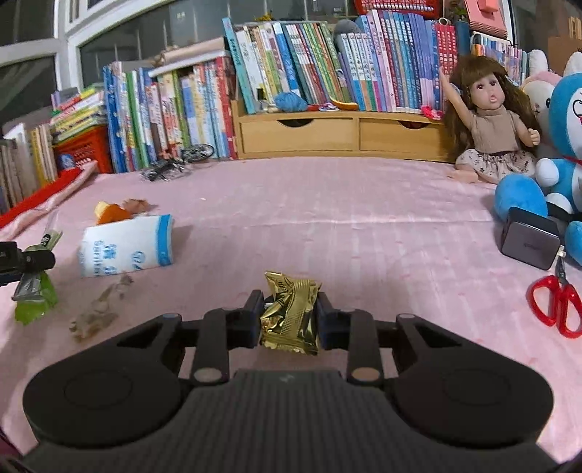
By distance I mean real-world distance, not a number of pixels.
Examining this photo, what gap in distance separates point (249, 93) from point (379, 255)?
1.572 ft

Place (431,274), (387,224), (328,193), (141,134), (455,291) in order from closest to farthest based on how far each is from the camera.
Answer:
(455,291) → (431,274) → (387,224) → (328,193) → (141,134)

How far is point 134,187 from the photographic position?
470 millimetres

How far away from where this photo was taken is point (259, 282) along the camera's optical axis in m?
0.216

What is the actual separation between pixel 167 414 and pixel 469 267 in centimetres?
24.7

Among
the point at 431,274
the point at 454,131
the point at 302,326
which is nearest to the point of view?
the point at 302,326

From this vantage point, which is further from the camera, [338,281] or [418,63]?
[418,63]

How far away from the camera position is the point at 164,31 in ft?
2.189

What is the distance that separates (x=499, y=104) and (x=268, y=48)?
48.1cm

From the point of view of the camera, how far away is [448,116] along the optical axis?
1.355ft

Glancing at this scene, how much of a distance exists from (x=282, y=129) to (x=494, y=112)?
418 millimetres

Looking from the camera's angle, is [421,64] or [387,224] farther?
[421,64]

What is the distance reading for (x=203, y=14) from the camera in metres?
0.632

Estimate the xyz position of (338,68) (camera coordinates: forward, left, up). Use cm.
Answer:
(50.3, -10.7, 35.8)

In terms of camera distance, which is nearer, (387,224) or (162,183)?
(387,224)

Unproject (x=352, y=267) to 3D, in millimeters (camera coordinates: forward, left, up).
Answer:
(223, -54, -29)

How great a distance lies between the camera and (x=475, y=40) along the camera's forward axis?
34.3cm

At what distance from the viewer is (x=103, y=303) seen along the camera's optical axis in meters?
0.197

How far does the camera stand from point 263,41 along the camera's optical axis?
49.0 cm

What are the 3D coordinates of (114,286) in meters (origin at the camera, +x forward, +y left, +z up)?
(0.218, 0.167, -0.051)

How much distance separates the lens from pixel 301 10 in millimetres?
608

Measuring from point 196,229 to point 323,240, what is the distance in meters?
0.146

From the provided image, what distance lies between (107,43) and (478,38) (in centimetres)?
117.3
